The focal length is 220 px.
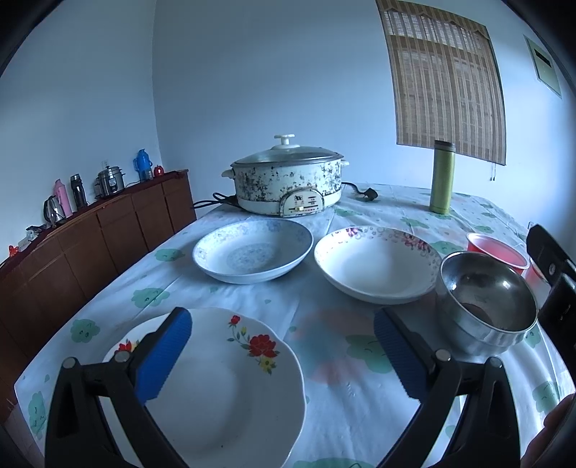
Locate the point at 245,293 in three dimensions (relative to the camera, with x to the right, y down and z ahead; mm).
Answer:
(-44, 57, 262)

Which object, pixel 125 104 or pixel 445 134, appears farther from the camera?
pixel 125 104

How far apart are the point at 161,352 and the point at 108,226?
193.7cm

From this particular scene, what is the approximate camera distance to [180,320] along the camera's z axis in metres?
0.095

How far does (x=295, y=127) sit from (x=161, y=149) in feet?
5.622

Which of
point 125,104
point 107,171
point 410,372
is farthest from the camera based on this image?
point 125,104

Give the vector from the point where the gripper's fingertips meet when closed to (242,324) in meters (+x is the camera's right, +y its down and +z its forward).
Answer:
(-0.034, 0.034, 0.052)

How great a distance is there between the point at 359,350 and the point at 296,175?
35.1 centimetres

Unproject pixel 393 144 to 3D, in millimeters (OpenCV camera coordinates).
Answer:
(920, -839, 1512)

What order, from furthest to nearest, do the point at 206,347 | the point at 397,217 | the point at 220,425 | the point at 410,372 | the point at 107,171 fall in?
the point at 107,171, the point at 397,217, the point at 206,347, the point at 220,425, the point at 410,372

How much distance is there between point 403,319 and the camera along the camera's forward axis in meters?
0.196

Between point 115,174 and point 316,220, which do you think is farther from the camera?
point 115,174

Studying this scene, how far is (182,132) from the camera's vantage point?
80.72 inches

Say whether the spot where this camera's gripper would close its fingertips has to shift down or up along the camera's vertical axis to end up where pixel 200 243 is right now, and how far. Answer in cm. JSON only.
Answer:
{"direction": "up", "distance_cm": 3.9}

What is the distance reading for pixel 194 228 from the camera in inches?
18.25

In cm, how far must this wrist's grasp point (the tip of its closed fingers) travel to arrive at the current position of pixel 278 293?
13.0

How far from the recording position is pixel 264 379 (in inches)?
5.73

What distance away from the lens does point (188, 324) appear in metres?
0.102

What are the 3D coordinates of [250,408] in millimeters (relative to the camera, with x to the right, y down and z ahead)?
(-23, 121, 131)

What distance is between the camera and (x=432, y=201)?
18.30 inches

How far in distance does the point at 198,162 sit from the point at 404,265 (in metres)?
2.370

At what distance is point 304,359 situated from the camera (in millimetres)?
174

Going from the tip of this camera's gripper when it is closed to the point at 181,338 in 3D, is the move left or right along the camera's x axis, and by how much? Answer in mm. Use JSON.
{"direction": "left", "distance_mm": 49}

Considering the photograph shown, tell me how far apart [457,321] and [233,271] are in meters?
0.270

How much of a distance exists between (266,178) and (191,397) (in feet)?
1.317

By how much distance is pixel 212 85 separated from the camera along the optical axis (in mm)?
1702
